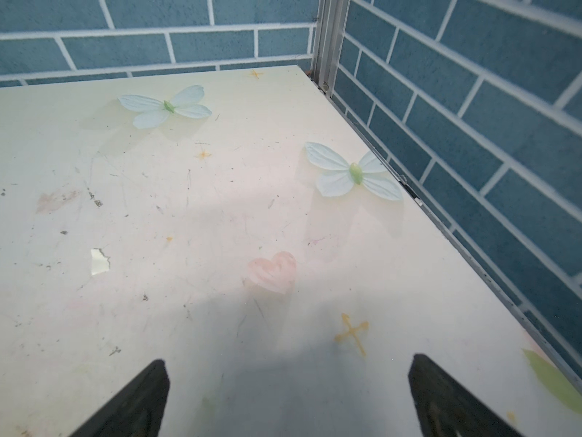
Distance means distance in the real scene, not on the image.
(1) Report the point-to-point distance between the spot at [568, 193] and the spot at [386, 87]. Round it.
Solution: 9 inches
(2) Find the distance between the spot at [420, 83] and the camera. Round it.
Solution: 11 inches
(3) Which sits in front relative to the camera, the spot at [7, 24] or the spot at [568, 193]?
Solution: the spot at [568, 193]
(4) Calculate the distance from the spot at [336, 262] to the spot at [7, 24]. Round it.
Solution: 17 inches
(5) How far does the spot at [32, 91] lie from the point of view of this shot? Round it.
Solution: 12 inches
